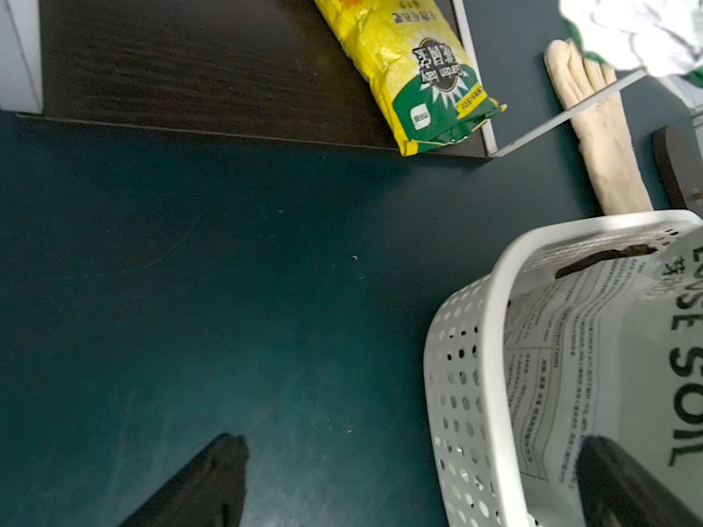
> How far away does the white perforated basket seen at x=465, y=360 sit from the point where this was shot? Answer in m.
Approx. 0.183 m.
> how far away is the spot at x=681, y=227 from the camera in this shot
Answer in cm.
Approx. 25.5 cm.
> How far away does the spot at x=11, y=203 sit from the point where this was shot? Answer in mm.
Approx. 174 mm.
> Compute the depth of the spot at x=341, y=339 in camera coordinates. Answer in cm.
Approx. 22.3 cm.
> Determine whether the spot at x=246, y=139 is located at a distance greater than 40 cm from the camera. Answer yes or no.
No.
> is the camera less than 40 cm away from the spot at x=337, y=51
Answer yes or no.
Yes.
